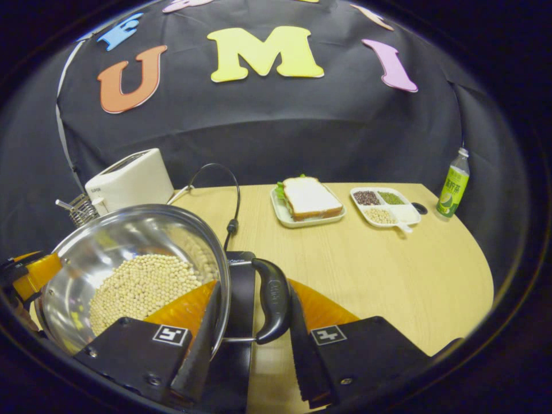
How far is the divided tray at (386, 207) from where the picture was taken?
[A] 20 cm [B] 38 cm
B
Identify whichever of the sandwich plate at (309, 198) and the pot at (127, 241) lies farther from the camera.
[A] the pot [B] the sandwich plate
B
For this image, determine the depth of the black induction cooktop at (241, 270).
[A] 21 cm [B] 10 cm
A
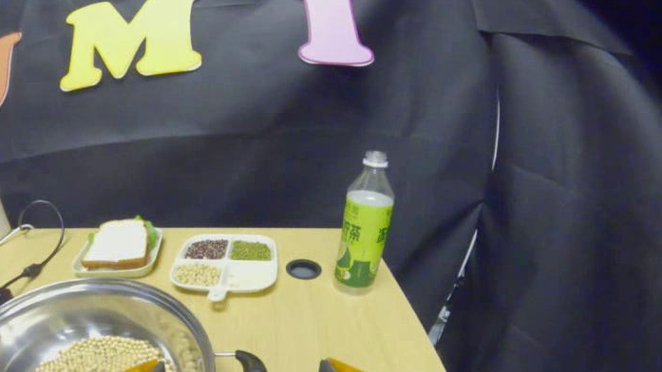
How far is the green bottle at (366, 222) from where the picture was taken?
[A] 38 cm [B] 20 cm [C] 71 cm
A
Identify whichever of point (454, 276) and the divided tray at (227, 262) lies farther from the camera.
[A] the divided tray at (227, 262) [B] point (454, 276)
B
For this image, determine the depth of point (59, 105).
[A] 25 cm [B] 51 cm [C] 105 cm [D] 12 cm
B
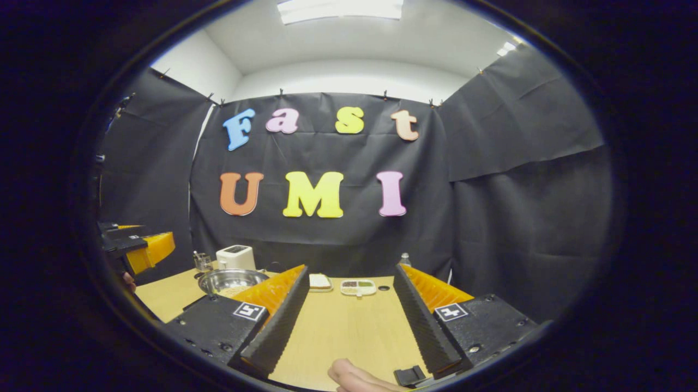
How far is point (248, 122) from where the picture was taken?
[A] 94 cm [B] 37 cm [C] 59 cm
A
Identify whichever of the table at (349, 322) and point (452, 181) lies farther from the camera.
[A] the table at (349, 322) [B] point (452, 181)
B
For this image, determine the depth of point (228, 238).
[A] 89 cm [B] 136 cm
A
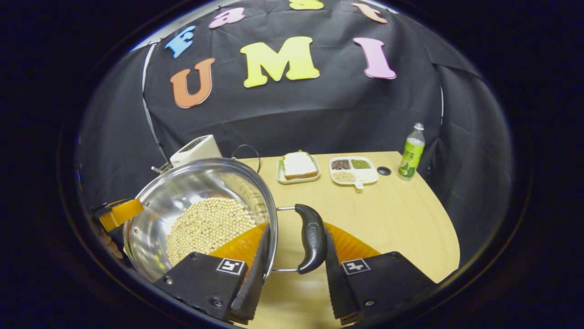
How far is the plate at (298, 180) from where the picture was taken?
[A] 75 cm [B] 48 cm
B
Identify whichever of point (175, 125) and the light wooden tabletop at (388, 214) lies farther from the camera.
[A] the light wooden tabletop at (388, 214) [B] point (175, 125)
B
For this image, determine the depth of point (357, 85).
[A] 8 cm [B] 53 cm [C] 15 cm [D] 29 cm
B
